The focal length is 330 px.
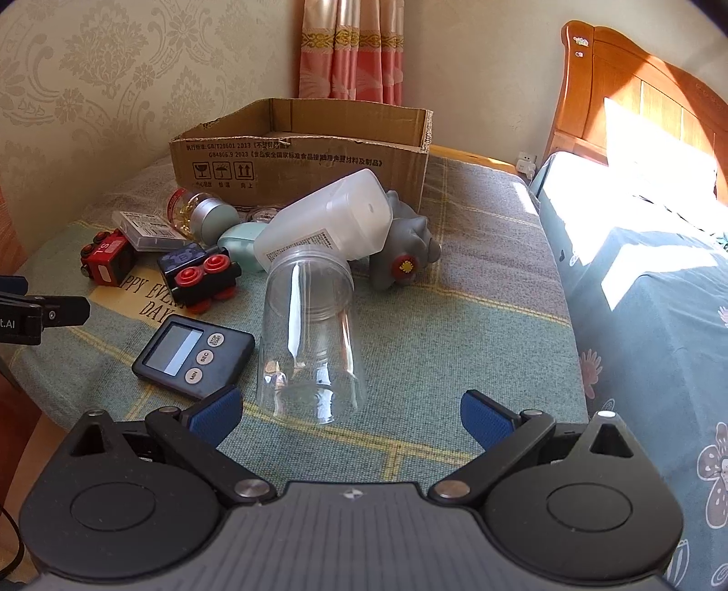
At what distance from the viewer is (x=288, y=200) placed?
305 mm

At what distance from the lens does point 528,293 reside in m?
0.256

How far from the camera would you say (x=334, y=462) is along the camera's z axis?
157mm

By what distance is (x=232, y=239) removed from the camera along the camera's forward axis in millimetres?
250

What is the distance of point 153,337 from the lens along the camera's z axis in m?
0.194

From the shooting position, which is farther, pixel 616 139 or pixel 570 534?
pixel 616 139

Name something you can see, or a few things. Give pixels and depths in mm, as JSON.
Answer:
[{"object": "jar", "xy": [310, 337], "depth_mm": 160}]

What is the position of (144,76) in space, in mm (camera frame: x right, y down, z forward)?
(-316, -359, 348)

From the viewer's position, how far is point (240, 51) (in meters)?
0.546

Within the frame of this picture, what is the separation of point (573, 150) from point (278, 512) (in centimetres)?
148.5

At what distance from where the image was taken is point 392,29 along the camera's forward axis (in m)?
0.855

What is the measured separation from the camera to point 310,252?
193mm

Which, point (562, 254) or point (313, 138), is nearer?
point (313, 138)

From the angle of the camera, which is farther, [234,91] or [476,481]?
[234,91]

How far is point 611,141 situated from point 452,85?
0.708m

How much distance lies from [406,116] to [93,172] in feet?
1.499

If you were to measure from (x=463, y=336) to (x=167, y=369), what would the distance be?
0.190 m

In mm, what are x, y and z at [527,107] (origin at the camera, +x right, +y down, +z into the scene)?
(768, -895, 1138)
